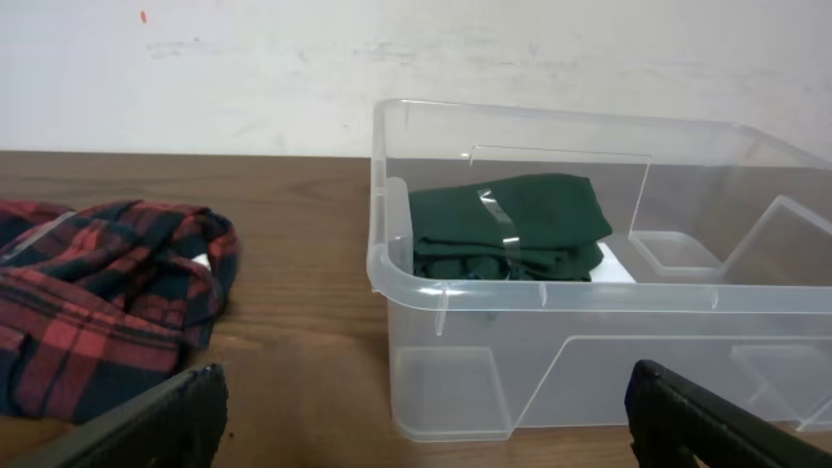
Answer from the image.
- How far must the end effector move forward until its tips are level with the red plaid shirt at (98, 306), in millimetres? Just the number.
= 134
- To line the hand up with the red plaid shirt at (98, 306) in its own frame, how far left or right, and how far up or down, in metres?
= left 0.191; down 0.076
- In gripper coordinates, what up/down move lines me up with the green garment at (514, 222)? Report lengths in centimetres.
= down 7.8
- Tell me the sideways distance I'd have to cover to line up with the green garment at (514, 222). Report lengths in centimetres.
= right 8.2
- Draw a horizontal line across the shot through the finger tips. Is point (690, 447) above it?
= no
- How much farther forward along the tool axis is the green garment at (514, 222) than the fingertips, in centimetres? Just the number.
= 26.1
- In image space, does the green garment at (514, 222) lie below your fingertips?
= no
